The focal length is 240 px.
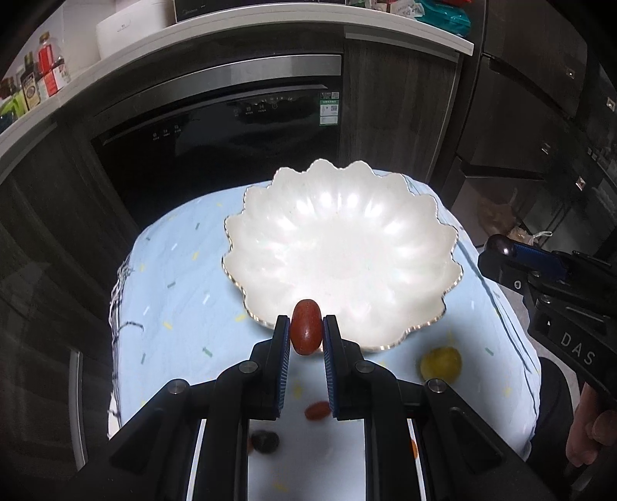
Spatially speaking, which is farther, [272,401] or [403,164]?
[403,164]

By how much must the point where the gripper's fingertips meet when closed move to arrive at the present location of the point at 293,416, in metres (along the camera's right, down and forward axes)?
(-0.012, 0.123, 0.076)

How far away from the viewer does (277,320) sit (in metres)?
0.115

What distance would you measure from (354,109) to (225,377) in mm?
563

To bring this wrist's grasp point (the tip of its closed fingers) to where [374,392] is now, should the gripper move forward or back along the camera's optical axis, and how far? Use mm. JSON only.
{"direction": "back", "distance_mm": 69}

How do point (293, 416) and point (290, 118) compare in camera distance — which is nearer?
point (293, 416)

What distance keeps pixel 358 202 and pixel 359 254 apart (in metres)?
0.090

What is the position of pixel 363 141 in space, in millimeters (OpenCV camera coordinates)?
(146, -300, 531)

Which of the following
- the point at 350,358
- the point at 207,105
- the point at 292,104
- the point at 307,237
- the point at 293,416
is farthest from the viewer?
the point at 292,104

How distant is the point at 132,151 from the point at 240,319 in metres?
0.464

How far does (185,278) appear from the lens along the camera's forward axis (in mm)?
303

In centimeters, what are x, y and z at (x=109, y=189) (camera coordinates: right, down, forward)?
(-50.2, -18.5, 43.6)

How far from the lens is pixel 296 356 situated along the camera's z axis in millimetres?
246

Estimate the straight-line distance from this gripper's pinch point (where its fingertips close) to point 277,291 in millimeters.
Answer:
153

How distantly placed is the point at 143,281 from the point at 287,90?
442 mm

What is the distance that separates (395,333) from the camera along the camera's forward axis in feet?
0.670

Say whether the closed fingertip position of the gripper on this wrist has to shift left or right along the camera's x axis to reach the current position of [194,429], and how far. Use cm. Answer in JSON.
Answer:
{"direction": "left", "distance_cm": 3.5}

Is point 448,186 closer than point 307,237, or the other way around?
point 307,237

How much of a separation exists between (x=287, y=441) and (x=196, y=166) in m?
0.555

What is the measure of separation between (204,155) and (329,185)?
31.7 centimetres

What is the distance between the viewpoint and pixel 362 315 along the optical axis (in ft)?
0.856

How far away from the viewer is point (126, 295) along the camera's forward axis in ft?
0.917

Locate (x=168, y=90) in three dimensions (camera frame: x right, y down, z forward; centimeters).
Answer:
(-26.7, -33.3, 31.8)

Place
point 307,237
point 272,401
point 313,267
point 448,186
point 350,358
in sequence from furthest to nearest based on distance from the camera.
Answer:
point 448,186 → point 307,237 → point 313,267 → point 350,358 → point 272,401

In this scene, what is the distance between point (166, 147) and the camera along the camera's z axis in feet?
1.382

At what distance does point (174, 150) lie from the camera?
0.434 metres

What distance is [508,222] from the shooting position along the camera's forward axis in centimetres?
78.1
